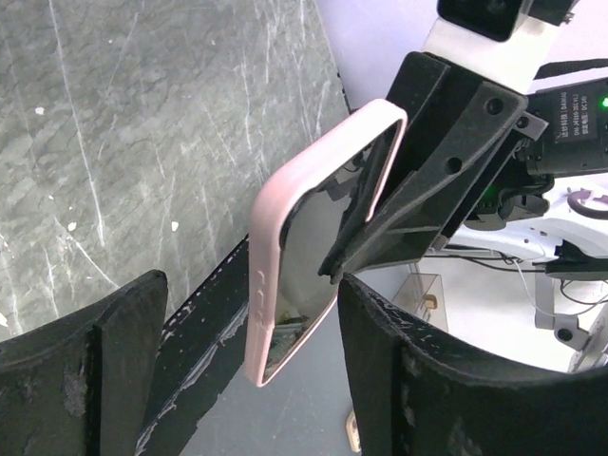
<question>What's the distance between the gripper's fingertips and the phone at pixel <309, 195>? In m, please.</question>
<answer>approximately 0.044 meters</answer>
